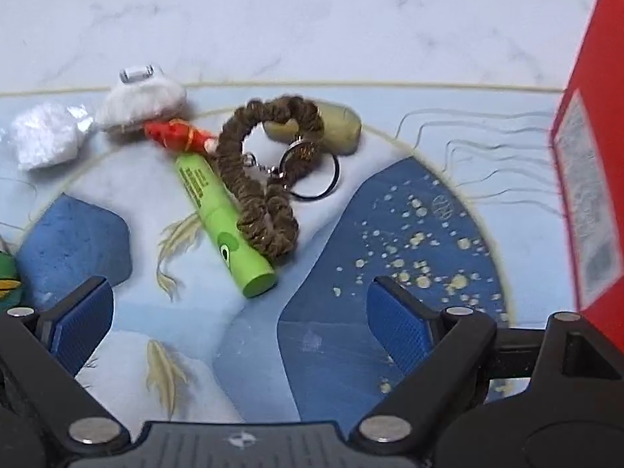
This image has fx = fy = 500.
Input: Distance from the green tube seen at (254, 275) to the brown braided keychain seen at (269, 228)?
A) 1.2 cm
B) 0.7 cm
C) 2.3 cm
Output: C)
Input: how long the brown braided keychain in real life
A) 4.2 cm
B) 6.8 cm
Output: B)
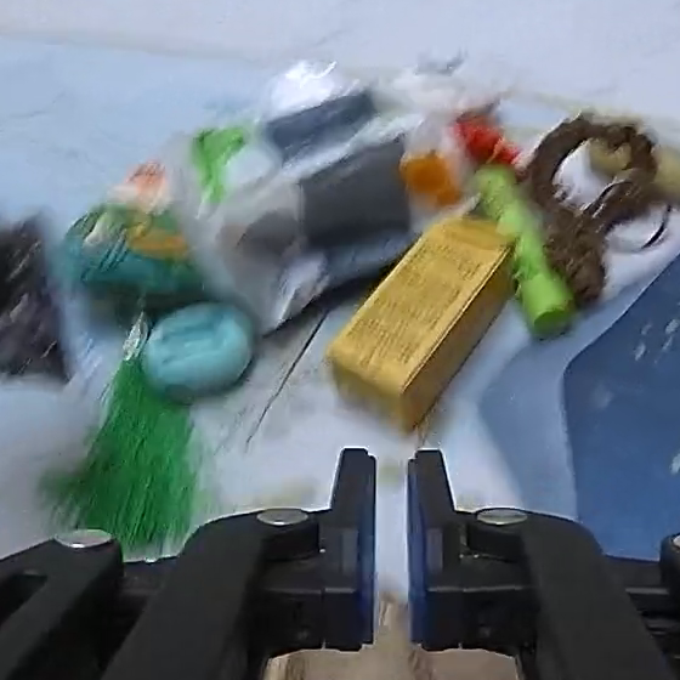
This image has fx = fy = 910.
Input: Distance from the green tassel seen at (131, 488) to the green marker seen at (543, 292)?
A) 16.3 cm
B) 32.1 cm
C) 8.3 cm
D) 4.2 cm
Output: A)
